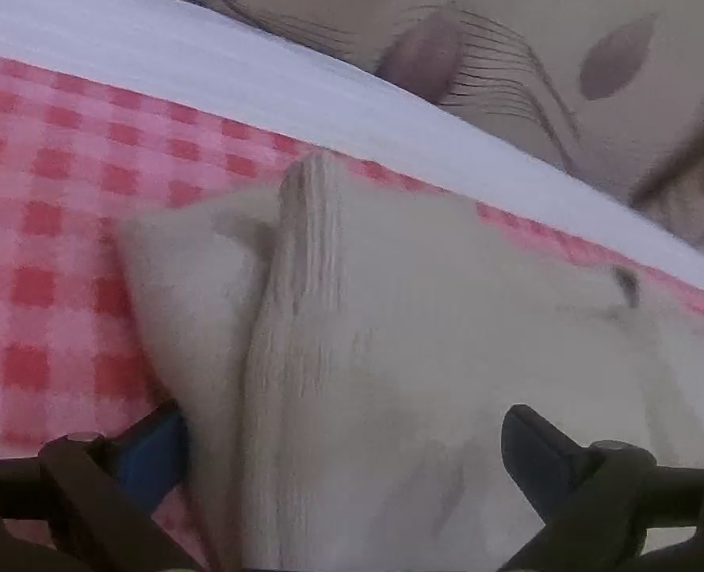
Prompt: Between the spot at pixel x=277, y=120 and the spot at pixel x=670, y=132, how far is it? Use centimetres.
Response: About 37.4 centimeters.

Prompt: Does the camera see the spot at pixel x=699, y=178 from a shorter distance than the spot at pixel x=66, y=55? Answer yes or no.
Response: No

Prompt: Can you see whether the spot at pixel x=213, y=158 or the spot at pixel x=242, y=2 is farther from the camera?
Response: The spot at pixel x=242, y=2 is further.

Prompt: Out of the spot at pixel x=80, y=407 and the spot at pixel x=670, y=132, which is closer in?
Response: The spot at pixel x=80, y=407 is nearer.

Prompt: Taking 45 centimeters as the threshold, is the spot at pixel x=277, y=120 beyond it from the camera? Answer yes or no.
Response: No

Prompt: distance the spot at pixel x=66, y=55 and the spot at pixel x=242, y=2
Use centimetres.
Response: Just about 11.5 centimeters.

